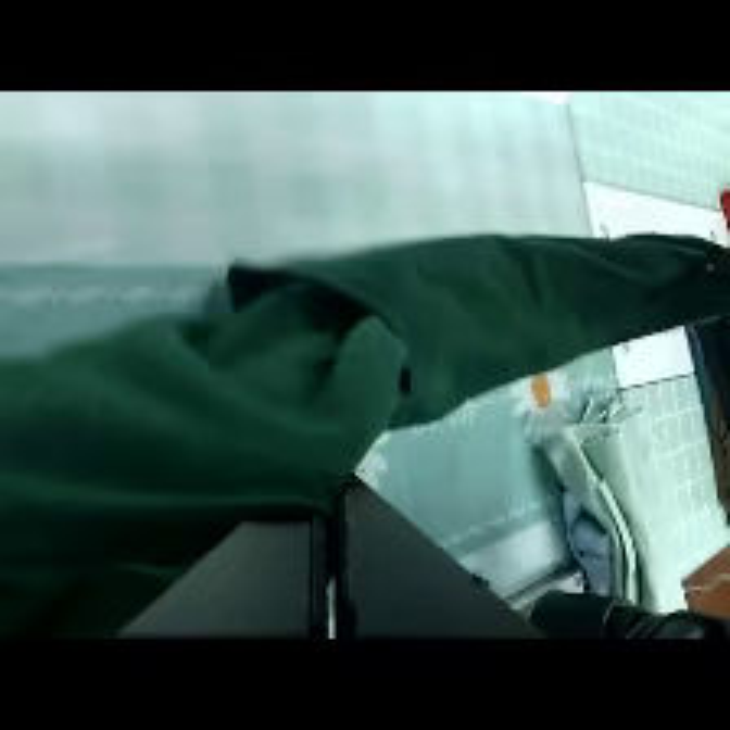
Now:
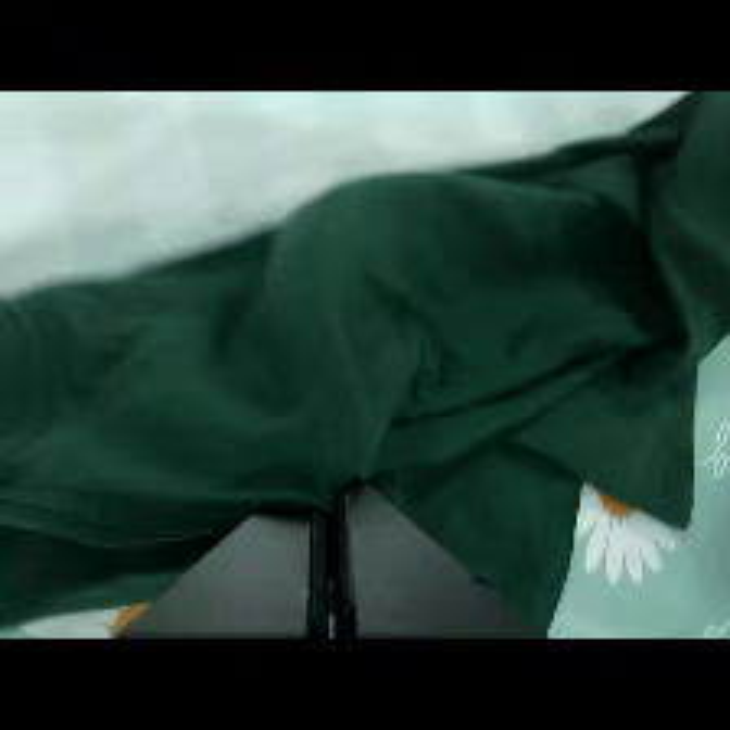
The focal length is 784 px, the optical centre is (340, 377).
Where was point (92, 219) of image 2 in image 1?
out of view
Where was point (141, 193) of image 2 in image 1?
out of view
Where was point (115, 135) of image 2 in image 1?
out of view
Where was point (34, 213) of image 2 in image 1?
out of view
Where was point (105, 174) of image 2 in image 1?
out of view
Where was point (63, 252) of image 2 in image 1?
out of view
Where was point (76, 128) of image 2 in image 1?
out of view
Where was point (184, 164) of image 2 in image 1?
out of view
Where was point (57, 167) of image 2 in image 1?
out of view
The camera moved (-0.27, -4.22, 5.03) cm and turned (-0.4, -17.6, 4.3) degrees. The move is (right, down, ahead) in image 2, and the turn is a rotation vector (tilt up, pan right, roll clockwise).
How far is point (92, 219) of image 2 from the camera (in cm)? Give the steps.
In image 1: out of view, so can't triangulate
Depth ≈ 38.8 cm
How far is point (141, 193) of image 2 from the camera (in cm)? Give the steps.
In image 1: out of view, so can't triangulate
Depth ≈ 40.3 cm
